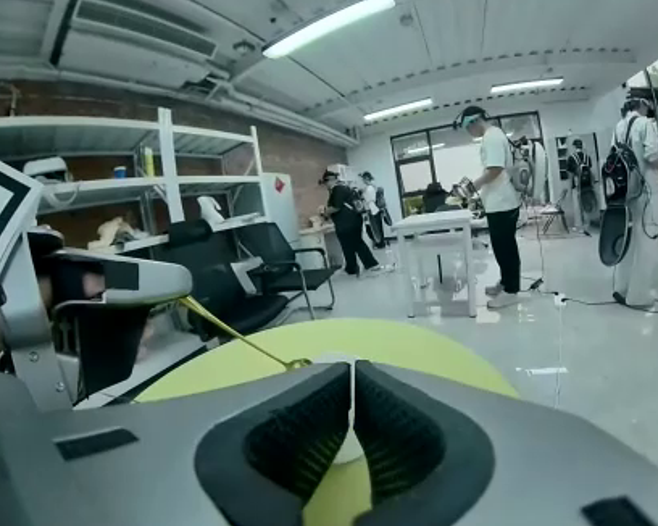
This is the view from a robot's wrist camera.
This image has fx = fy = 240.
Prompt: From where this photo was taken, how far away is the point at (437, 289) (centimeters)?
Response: That's 263.5 centimeters.

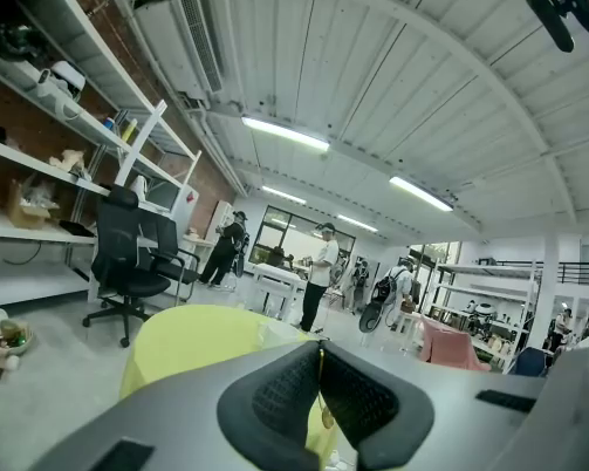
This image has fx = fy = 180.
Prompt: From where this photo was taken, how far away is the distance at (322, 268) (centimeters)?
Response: That's 255.2 centimeters.

